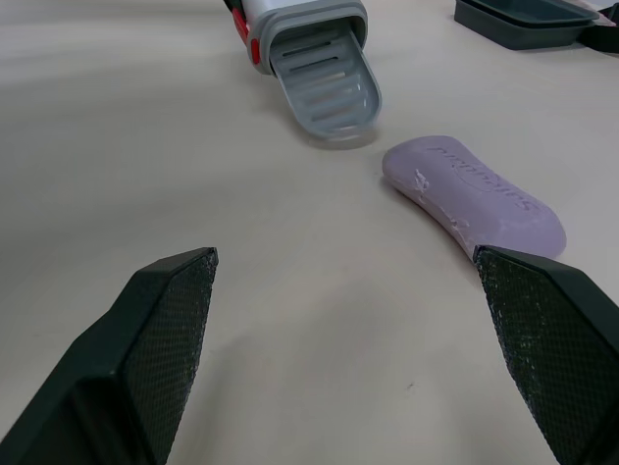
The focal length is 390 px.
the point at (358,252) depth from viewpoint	17.8 cm.
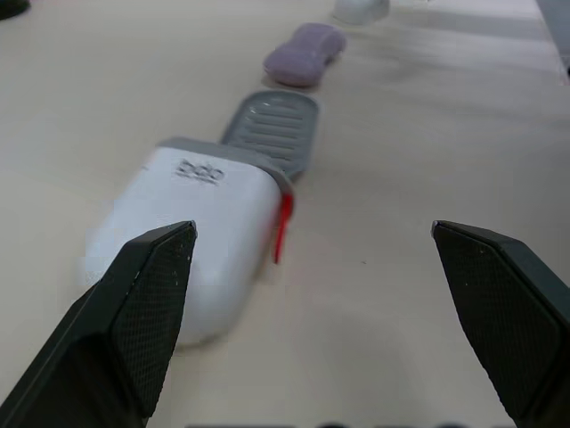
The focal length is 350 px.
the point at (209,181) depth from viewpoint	14.6 cm.
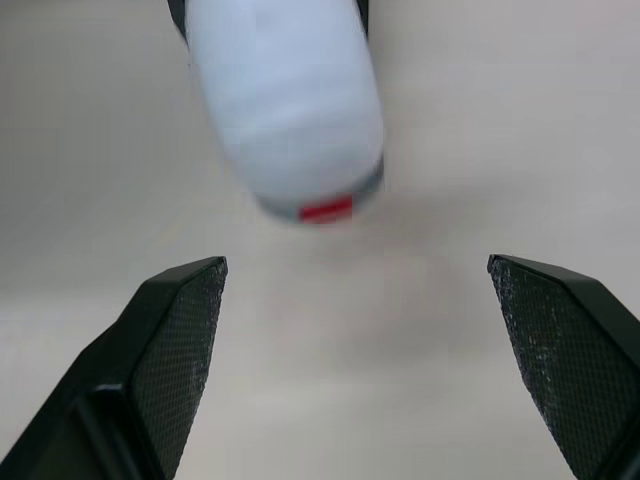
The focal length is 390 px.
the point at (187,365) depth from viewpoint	7.3 cm.
